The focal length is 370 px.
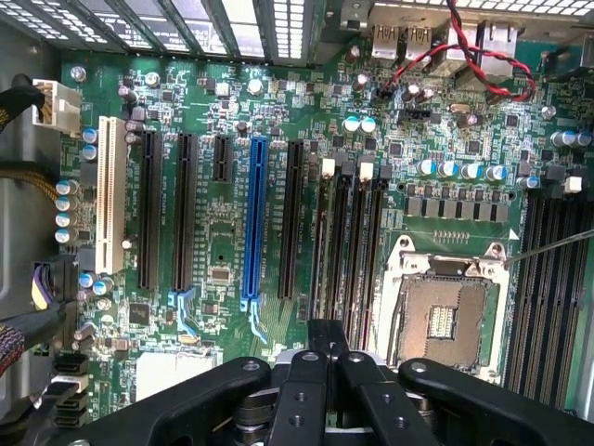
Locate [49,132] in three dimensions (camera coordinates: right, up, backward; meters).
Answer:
(-0.139, 0.053, -0.204)

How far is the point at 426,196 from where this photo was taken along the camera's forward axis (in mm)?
215

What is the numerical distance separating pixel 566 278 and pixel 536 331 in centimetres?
3.7

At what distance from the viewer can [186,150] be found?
204mm

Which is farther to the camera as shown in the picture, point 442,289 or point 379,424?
point 442,289

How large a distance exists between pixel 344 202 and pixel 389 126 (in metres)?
0.051

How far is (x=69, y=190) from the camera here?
203mm

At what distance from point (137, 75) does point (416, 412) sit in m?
0.214

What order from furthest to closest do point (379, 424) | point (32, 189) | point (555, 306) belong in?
point (555, 306) → point (32, 189) → point (379, 424)

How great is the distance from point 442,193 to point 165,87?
6.75 inches

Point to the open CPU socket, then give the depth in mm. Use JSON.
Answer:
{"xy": [444, 312], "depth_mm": 220}

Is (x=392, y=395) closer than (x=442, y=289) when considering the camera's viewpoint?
Yes

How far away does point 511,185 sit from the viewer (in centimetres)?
21.5

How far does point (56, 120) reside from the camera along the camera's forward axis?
0.186 m

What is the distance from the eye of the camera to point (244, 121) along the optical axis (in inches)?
8.23

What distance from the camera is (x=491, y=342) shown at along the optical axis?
223mm

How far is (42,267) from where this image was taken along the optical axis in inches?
7.43

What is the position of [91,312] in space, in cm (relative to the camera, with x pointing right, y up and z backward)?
(-12.3, -5.1, -21.8)
